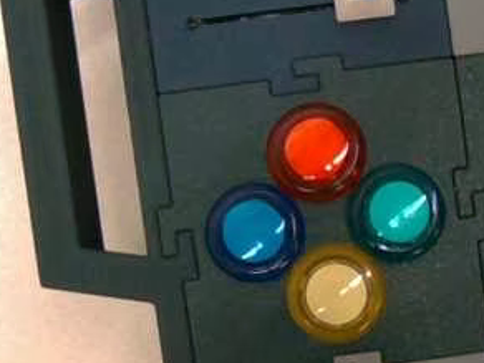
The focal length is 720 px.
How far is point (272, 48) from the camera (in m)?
0.242
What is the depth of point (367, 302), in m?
0.238
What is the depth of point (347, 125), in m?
0.239
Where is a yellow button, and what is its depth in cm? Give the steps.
Position in the image: (333, 279)
Opposite edges: (335, 244), (335, 342)
Apparent span = 342 - 244 = 98 px
True span ≈ 3.3 cm
Depth = focal length * true span / apparent span = 720 * 3.3 / 98 = 24.2 cm
